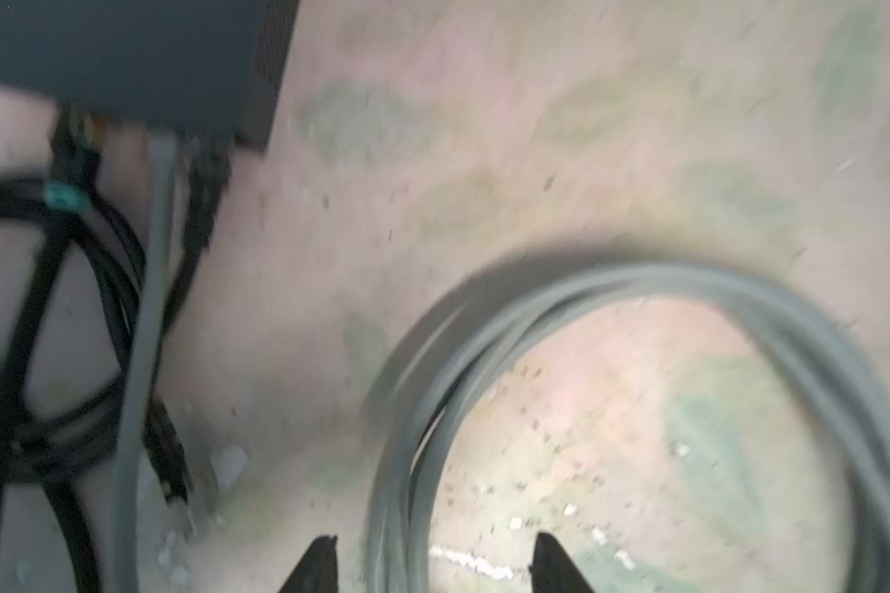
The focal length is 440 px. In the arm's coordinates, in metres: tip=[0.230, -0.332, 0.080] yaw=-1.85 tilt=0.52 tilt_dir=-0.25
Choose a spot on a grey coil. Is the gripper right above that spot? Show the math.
Grey coil: at (636, 415)
Spot straight below the gripper: (430, 457)
Error right in the picture ≈ 0.075 m
Error up in the picture ≈ 0.012 m
Picture right, in the arm's axes = (cos(yaw), sin(yaw)) = (cos(-1.85), sin(-1.85)) = (-0.276, -0.961)
Picture up, in the arm's axes = (-sin(yaw), cos(yaw)) = (0.961, -0.276)
Move = error right × picture right + error up × picture up = 0.075 × (-0.276, -0.961) + 0.012 × (0.961, -0.276) = (-0.009, -0.075) m
Target = tip + move = (0.230, -0.332) + (-0.009, -0.075) = (0.221, -0.407) m
Distance to move = √((-0.009)² + (-0.075)²) = 0.076 m
Lined up (within 0.02 m)? 0.076 ≥ 0.02, so no
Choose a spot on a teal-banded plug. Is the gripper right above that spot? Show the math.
Teal-banded plug: at (72, 161)
Spot straight below the gripper: (430, 457)
Error right in the picture ≈ -0.126 m
Error up in the picture ≈ 0.097 m
Picture right, in the arm's axes = (cos(yaw), sin(yaw)) = (cos(-1.85), sin(-1.85)) = (-0.276, -0.961)
Picture up, in the arm's axes = (-sin(yaw), cos(yaw)) = (0.961, -0.276)
Move = error right × picture right + error up × picture up = -0.126 × (-0.276, -0.961) + 0.097 × (0.961, -0.276) = (0.128, 0.094) m
Target = tip + move = (0.230, -0.332) + (0.128, 0.094) = (0.358, -0.238) m
Distance to move = √(0.128² + 0.094²) = 0.159 m
Lined up (within 0.02 m)? 0.159 ≥ 0.02, so no
